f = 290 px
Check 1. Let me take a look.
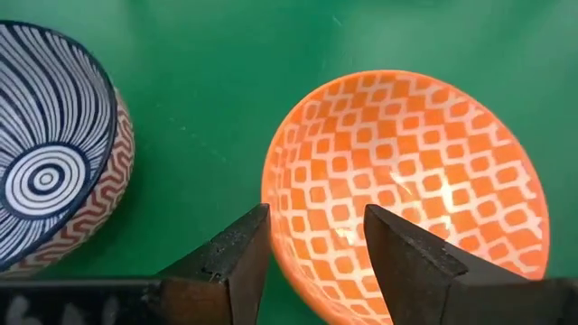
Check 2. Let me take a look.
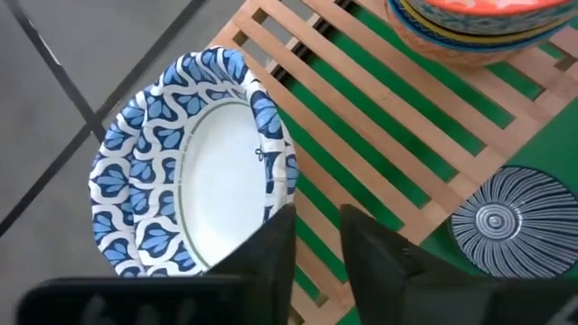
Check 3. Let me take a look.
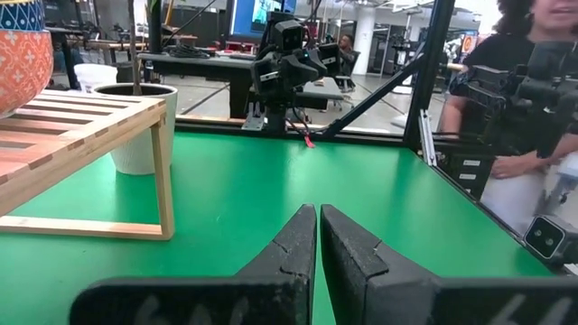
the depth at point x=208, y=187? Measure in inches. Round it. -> Roughly 19 inches
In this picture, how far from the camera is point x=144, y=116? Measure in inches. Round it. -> Roughly 10 inches
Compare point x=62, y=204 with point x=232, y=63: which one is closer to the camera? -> Point x=62, y=204
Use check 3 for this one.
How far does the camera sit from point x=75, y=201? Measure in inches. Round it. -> Roughly 16 inches
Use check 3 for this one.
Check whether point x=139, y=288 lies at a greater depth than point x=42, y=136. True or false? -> False
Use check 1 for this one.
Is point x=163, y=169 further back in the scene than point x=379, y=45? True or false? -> False
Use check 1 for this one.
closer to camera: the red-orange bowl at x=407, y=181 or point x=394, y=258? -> Point x=394, y=258
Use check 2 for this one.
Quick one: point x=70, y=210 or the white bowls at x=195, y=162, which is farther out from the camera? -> Point x=70, y=210
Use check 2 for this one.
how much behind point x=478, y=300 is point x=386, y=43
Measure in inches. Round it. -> Roughly 8 inches
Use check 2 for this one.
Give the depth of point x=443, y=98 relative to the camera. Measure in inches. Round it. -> Roughly 9 inches
